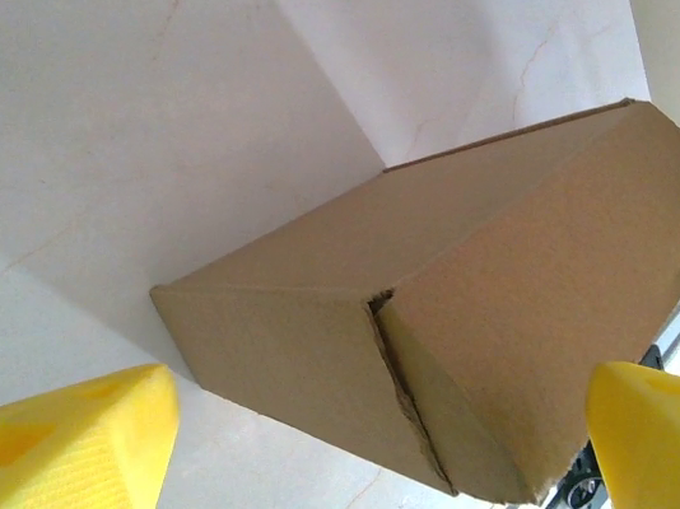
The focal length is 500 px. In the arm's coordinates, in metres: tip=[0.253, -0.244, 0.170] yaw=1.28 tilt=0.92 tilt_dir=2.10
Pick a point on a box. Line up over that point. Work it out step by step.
Box: pixel (475, 307)
Spot straight below the gripper: (137, 338)
Offset right in the image ≈ 0.024 m
Offset up in the image ≈ 0.014 m
Image right, in the arm's axes = (cos(yaw), sin(yaw)) = (cos(1.28), sin(1.28)) = (0.287, 0.958)
Image up, in the arm's axes = (-sin(yaw), cos(yaw)) = (-0.958, 0.287)
Move = offset right × image right + offset up × image up = 0.024 × (0.287, 0.958) + 0.014 × (-0.958, 0.287) = (-0.007, 0.027) m
Goal = tip + move = (0.253, -0.244) + (-0.007, 0.027) = (0.246, -0.217) m
Distance to move = √((-0.007)² + 0.027²) = 0.028 m
Lined up to begin with (within 0.02 m)? 0.028 ≥ 0.02, so no
